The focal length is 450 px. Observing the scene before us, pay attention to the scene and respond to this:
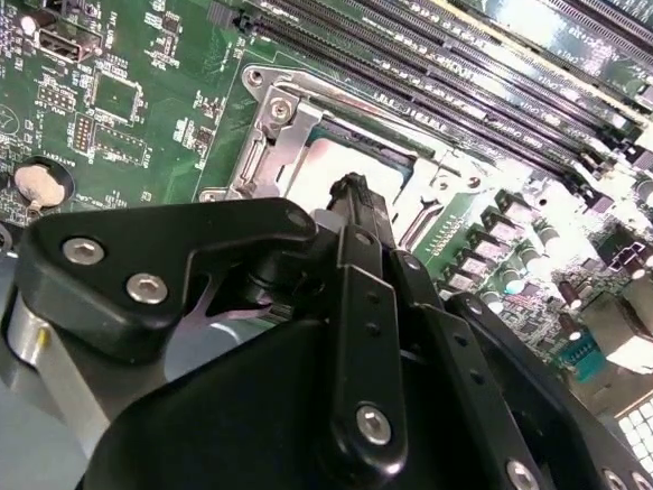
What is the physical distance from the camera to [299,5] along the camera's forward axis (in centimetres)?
14.2

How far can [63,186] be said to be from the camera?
0.18 m

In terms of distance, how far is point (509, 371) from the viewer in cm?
10.8

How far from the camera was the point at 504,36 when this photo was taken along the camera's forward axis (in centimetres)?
14.7

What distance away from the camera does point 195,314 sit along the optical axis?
0.321 feet

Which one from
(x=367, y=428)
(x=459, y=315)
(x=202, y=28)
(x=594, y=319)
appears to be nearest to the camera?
(x=367, y=428)

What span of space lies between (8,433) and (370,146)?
16.6cm

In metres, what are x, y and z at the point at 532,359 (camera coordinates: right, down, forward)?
(0.052, 0.029, 0.111)

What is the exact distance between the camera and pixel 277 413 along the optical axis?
0.07m

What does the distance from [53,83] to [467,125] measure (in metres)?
0.16

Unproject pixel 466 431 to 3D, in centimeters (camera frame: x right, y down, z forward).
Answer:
(2.3, 3.1, 7.4)

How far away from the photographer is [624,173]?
159mm

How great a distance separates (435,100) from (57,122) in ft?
0.48

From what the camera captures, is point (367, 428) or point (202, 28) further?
point (202, 28)

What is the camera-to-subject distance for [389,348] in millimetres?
82

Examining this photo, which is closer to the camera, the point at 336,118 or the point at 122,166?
the point at 336,118

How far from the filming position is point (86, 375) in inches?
2.71

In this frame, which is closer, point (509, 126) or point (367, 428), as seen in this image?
point (367, 428)

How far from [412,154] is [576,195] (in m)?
0.06

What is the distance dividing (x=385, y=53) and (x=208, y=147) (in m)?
0.08

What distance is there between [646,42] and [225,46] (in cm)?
13.9

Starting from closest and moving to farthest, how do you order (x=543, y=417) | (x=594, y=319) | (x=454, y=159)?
(x=543, y=417), (x=454, y=159), (x=594, y=319)

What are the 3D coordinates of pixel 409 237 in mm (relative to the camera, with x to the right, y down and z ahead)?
(36, -3, 193)
